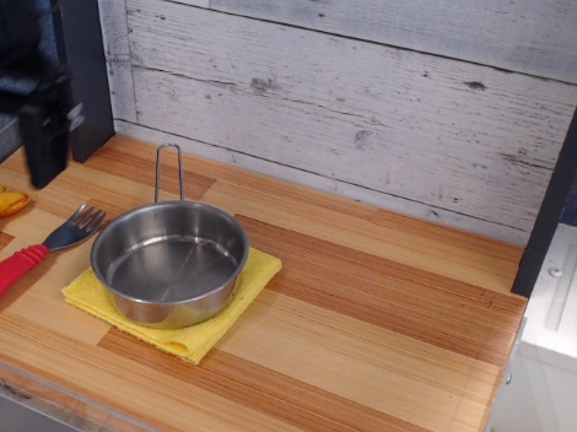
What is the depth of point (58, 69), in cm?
36.7
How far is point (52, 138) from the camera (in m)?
0.38
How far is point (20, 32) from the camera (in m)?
0.38
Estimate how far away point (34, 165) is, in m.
0.39
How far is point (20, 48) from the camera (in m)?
0.38
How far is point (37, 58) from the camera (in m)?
0.38
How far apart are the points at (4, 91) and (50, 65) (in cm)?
3.5
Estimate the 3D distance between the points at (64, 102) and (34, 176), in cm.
4.6
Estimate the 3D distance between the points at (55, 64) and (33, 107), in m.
0.02
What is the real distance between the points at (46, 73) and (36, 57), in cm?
2.0
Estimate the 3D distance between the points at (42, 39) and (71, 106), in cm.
4.8
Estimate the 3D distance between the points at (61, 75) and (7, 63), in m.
0.03
